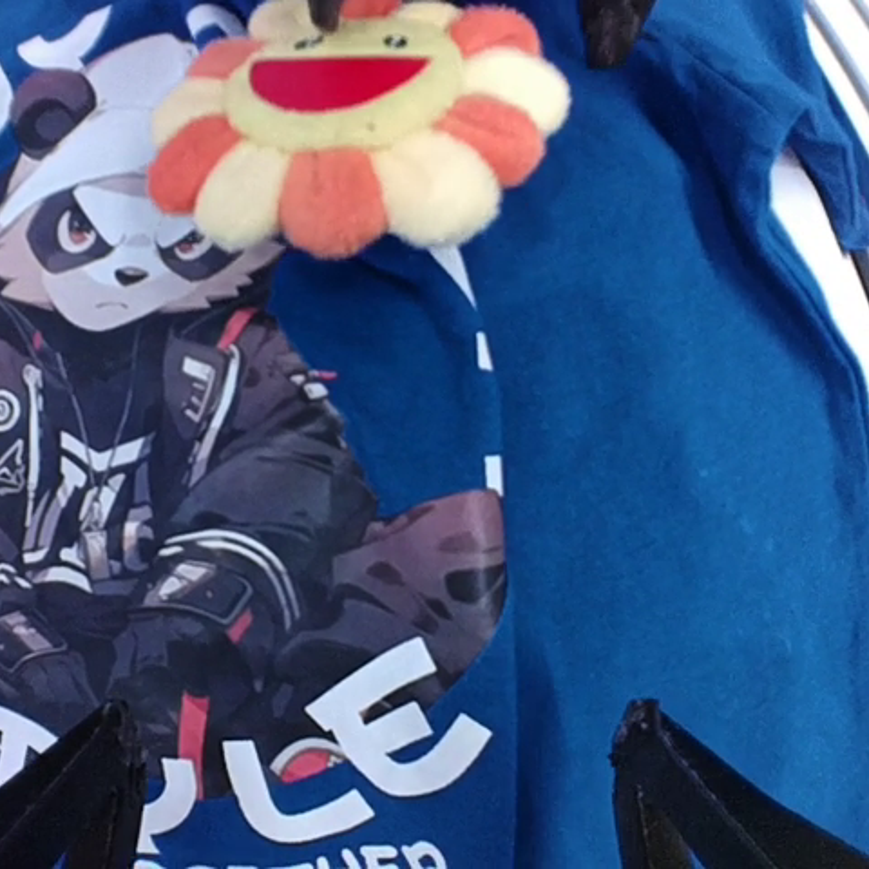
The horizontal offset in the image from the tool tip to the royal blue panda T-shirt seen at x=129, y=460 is 5.3 cm to the left.
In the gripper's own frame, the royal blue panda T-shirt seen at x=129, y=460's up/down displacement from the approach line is 2.7 cm up.
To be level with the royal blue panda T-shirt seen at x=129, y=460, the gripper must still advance 4.8 cm.
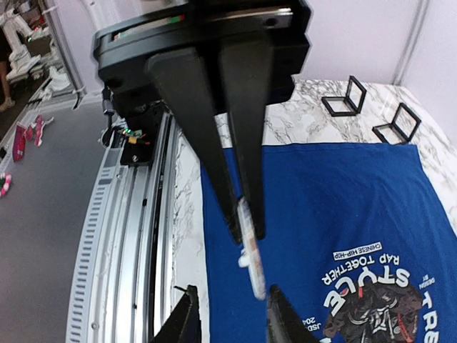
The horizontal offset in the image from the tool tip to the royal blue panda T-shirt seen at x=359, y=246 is 19.7 cm to the right.
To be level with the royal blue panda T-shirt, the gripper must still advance 18.2 cm.
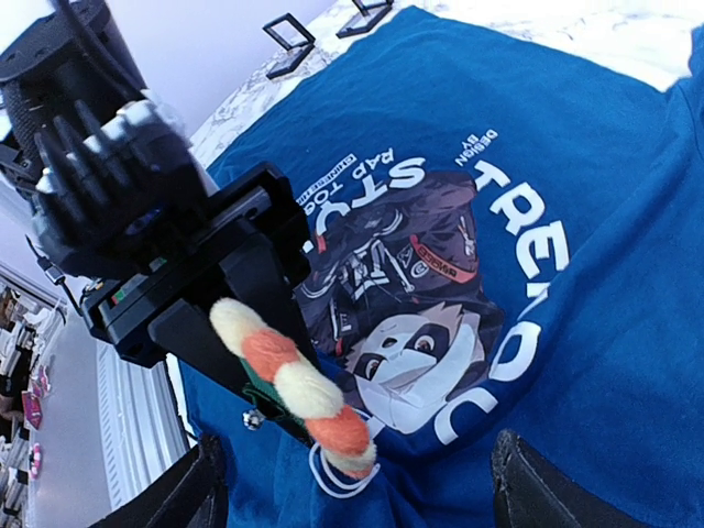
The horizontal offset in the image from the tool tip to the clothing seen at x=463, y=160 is 7.3 cm to the right.
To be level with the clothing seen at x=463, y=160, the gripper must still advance 18.1 cm.
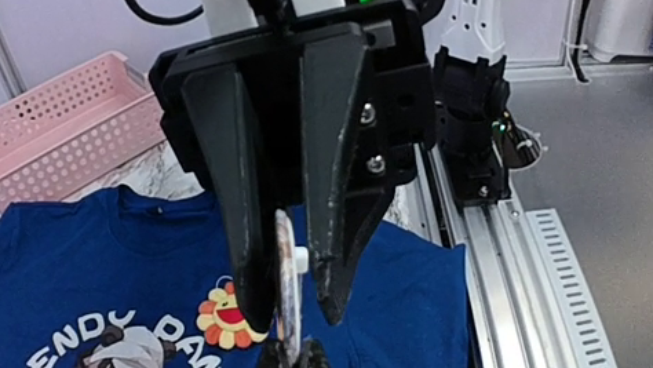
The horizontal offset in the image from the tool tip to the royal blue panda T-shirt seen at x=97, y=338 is 18.9 cm to the left.
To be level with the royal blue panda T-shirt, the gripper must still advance 20.7 cm.
